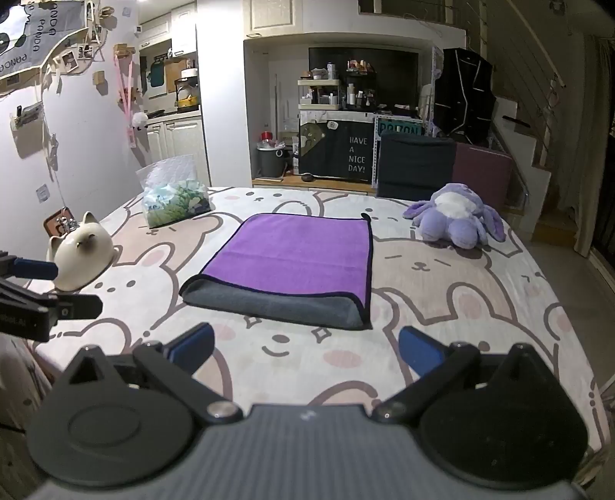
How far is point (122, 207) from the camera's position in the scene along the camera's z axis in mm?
805

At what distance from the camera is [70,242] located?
43.2cm

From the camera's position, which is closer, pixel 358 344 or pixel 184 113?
pixel 358 344

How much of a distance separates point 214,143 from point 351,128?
3.902 feet

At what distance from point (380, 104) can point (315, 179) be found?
2.956 ft

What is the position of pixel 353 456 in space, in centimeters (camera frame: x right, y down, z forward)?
(0.9, 3.6, 4.3)

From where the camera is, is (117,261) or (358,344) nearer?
(358,344)

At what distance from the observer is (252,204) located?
755 mm

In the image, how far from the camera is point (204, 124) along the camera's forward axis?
86.79 inches

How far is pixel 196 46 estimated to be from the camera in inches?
70.45

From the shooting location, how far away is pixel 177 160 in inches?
25.90

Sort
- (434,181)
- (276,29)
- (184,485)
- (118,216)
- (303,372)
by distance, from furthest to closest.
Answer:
(276,29)
(434,181)
(118,216)
(303,372)
(184,485)

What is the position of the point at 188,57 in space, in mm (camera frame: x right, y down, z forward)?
(-1149, -1962, 2066)

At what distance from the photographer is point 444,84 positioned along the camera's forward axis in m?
1.580

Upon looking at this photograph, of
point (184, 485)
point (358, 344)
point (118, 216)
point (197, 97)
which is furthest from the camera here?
point (197, 97)

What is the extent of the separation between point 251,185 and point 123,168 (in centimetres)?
143.9

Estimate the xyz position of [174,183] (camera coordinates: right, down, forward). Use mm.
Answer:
(-343, -201, 664)

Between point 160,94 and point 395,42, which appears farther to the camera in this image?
point 160,94

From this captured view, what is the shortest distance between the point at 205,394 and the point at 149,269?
0.544 metres

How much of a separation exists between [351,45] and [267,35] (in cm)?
76.3

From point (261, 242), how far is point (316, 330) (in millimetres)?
253

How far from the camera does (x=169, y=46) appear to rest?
6.739ft

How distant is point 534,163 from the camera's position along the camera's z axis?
171.1 centimetres
